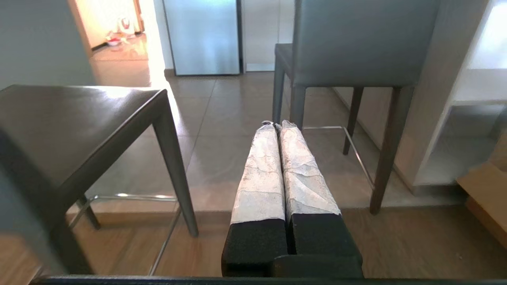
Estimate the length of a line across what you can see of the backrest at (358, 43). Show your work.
True size ≈ 36.5 cm
Endpoints: (293, 43), (429, 43)
Size in the image = 429 − 293 = 136 px
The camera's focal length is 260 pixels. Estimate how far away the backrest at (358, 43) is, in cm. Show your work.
Distance from the camera = focal length × true size ÷ size in the image = 260 × 36.5 ÷ 136 = 69.8 cm
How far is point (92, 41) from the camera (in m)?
3.37
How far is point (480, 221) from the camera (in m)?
1.00
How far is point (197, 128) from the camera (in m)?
1.64
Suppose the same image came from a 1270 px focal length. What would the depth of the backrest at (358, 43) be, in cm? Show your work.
Distance from the camera = focal length × true size ÷ size in the image = 1270 × 36.5 ÷ 136 = 340.8 cm
